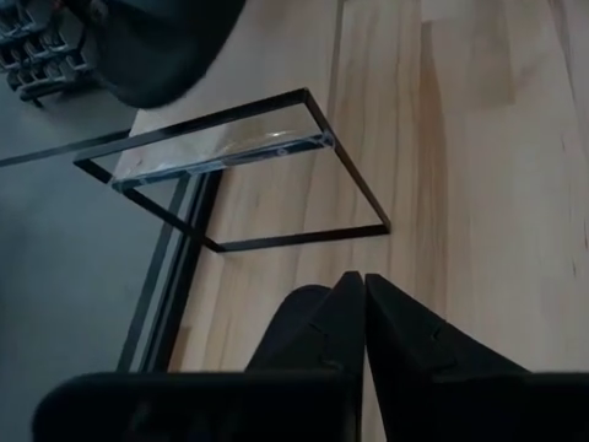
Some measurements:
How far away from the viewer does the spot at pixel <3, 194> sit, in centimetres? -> 283.3 centimetres
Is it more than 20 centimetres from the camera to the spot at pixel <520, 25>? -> yes
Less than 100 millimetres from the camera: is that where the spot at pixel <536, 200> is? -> no
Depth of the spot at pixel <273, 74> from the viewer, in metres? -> 0.315 metres
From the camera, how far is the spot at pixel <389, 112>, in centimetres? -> 43.4 centimetres
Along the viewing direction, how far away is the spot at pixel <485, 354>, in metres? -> 0.061 metres
